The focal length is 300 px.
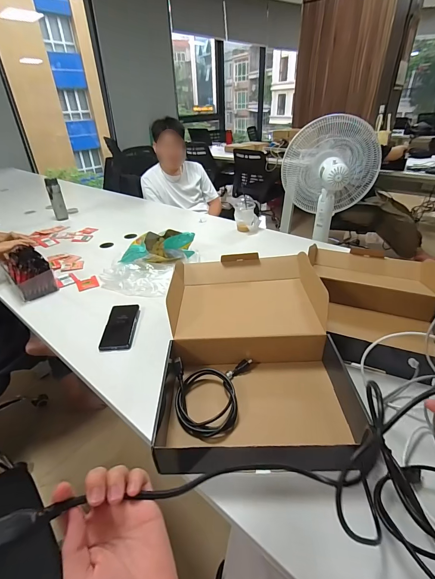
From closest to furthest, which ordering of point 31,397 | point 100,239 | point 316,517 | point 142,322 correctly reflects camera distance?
point 316,517 → point 142,322 → point 100,239 → point 31,397

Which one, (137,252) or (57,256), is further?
(57,256)

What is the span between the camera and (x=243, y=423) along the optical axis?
54.3cm

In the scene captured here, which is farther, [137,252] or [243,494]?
[137,252]

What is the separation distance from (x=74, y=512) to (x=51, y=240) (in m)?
1.289

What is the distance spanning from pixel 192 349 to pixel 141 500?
360mm

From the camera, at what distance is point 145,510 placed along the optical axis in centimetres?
28.1

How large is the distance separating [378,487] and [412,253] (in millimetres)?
2518

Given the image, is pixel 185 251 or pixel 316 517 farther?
pixel 185 251

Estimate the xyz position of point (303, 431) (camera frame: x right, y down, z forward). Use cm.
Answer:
(15.3, 25.1, 52.9)

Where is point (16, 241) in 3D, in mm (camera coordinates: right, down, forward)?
(-713, -173, 1041)

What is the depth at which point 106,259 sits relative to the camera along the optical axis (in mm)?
1147

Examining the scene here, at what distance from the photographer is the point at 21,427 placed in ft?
4.556

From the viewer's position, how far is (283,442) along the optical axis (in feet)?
1.692

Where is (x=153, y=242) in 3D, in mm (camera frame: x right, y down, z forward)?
(-256, -190, 1178)

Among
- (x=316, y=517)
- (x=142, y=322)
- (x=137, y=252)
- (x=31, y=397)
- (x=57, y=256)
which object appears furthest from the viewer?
(x=31, y=397)

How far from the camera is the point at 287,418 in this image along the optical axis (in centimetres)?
55.2

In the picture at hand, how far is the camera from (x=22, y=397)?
1.426 m

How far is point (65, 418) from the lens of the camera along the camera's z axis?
1.279 metres

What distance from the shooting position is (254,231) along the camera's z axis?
133.3 cm

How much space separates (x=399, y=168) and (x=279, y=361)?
240.6cm

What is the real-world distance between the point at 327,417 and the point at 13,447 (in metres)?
1.457

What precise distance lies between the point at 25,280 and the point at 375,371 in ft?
3.249
